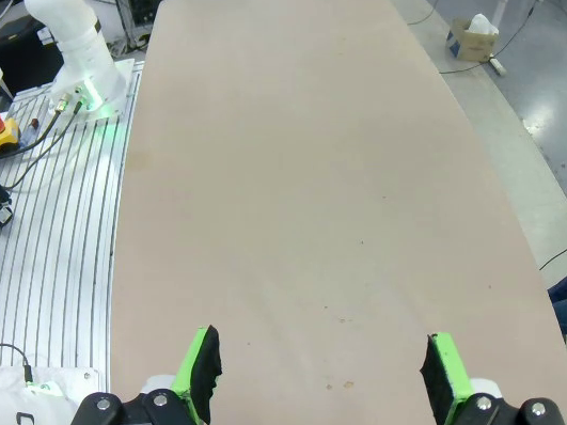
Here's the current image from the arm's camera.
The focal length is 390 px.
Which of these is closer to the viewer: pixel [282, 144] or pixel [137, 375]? Pixel [137, 375]
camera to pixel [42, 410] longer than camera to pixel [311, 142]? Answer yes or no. No
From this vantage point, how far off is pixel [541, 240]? 1.506 meters
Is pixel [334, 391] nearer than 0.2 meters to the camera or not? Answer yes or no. No
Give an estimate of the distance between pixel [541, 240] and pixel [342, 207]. 1.488 meters
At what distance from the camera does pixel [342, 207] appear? 0.540 meters
